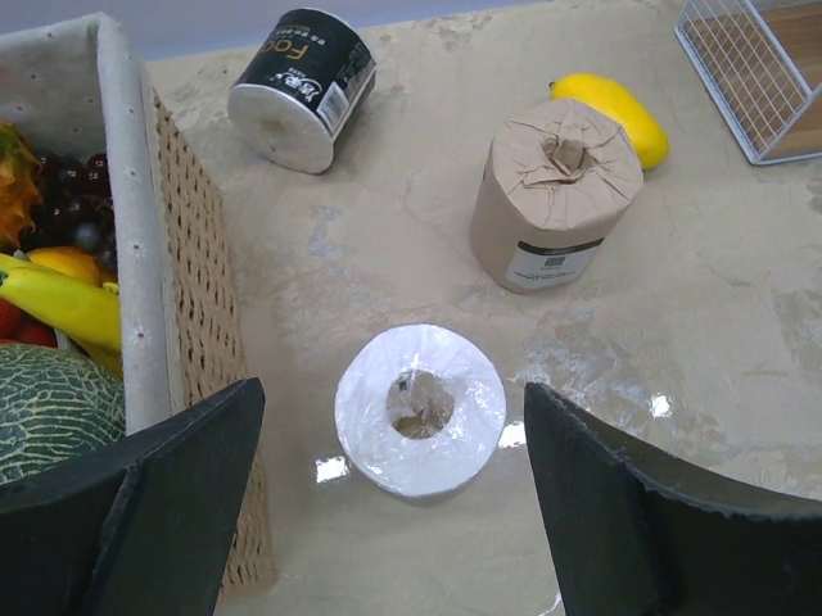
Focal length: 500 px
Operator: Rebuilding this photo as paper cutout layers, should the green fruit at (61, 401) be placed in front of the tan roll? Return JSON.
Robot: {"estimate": "yes"}
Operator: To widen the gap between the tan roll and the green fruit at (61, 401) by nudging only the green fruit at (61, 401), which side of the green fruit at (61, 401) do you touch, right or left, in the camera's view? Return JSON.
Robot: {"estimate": "right"}
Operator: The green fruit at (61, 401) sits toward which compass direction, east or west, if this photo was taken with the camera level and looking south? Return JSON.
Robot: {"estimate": "east"}
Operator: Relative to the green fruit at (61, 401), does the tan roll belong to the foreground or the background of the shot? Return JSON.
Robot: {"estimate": "the background"}
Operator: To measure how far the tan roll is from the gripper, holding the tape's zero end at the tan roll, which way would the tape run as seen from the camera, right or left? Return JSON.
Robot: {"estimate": "left"}
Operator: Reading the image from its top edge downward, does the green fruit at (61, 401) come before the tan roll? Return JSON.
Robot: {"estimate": "no"}
